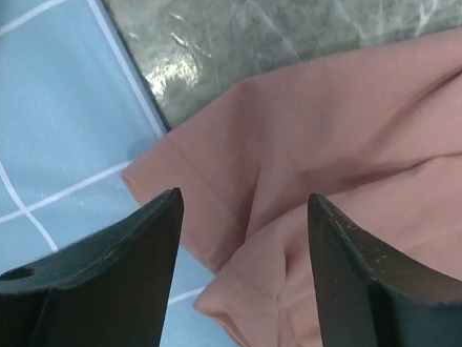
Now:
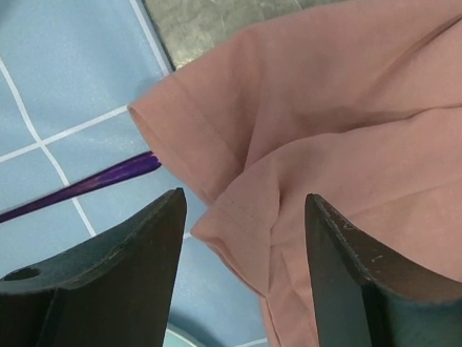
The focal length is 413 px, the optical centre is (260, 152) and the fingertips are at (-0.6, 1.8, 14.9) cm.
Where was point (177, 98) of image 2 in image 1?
[173, 161]
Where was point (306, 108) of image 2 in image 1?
[308, 165]
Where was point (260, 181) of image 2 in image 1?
[266, 251]
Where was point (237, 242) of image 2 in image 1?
[244, 316]
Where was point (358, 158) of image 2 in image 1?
[363, 213]
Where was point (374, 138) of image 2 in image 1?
[378, 191]
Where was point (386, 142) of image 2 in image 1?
[391, 195]
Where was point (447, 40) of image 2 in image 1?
[452, 89]
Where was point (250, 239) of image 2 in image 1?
[257, 312]
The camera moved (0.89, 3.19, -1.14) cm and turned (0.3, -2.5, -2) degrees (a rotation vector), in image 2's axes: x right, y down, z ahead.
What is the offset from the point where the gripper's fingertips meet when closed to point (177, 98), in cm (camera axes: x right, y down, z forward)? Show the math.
Match in image 1: (173, 161)
Lens distortion: small
With the camera's turn undone = (173, 161) rotated by (-0.3, 2.5, 2) degrees = (191, 160)
Shift in y = 160 - 98 = 62 px
Pixels from centre = 160 - 152 = 8 px
Depth = (focal length * move down - pixels from centre * move ahead) / shift = (413 * 3.19 - 8 * (-1.14)) / 62 = (1317.47 - (-9.12)) / 62 = 1326.59 / 62 = 21.4 cm
Right of the camera = (x - centre x) * depth / focal length = (177 - 260) * 21.4 / 413 = -4.3 cm
Down from the camera = (y - centre y) * depth / focal length = (98 - 152) * 21.4 / 413 = -2.8 cm
Offset = (right, down, depth) - fingertips = (-4.3, -2.8, 21.4) - (-0.6, 1.8, 14.9) = (-3.7, -4.6, 6.5) cm
Between the fingers? no
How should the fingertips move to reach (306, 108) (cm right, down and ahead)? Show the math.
Match in image 1: (308, 165)
Lens distortion: small
With the camera's turn undone = (308, 165) rotated by (-0.3, 2.5, 2) degrees = (326, 169)
Shift in y = 169 - 108 = 61 px
Pixels from centre = 169 - 152 = 17 px
Depth = (focal length * move down - pixels from centre * move ahead) / shift = (413 * 3.19 - 17 * (-1.14)) / 61 = (1317.47 - (-19.38)) / 61 = 1336.85 / 61 = 21.9 cm
Right of the camera = (x - centre x) * depth / focal length = (306 - 260) * 21.9 / 413 = 2.4 cm
Down from the camera = (y - centre y) * depth / focal length = (108 - 152) * 21.9 / 413 = -2.3 cm
Offset = (right, down, depth) - fingertips = (2.4, -2.3, 21.9) - (-0.6, 1.8, 14.9) = (3.0, -4.1, 7.0) cm
Between the fingers? no
